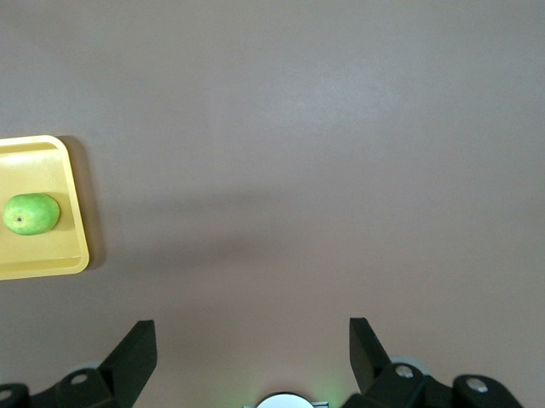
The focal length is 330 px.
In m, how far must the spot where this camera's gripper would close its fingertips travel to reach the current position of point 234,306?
0.53

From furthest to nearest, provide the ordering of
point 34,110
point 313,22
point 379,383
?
1. point 34,110
2. point 313,22
3. point 379,383

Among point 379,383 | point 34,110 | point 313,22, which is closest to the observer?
point 379,383

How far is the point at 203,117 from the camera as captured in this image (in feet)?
1.96

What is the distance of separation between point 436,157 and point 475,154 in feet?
0.24

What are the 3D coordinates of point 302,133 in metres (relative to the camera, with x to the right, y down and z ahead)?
(0.051, -0.132, 0.600)

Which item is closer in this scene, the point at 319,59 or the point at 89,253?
the point at 319,59

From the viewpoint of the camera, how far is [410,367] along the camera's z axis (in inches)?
4.13

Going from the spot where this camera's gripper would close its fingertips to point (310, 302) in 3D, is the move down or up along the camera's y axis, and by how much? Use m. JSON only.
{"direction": "down", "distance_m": 0.136}

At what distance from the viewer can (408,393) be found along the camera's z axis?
94 mm

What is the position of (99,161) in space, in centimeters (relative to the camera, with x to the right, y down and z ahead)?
(-33.0, -8.2, 61.6)

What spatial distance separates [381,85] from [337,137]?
11.8 centimetres

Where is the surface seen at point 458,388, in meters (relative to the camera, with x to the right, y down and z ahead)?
(0.054, 0.054, 0.096)

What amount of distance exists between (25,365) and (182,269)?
1.370ft

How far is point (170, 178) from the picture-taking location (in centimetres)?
62.0

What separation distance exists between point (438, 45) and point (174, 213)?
0.56 m

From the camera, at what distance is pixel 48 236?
642 millimetres

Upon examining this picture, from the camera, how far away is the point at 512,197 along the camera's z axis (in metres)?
0.62

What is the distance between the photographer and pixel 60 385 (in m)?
0.10

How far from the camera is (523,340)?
0.68m

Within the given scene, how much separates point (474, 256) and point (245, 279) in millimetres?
453

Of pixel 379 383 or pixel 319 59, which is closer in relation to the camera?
pixel 379 383

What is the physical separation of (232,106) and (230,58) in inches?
3.26

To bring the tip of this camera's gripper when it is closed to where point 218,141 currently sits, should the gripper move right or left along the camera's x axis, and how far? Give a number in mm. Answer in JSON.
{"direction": "left", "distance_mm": 92}

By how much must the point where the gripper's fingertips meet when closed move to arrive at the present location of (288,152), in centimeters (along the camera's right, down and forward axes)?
(3.6, -15.7, 44.3)

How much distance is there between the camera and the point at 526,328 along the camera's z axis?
669 mm
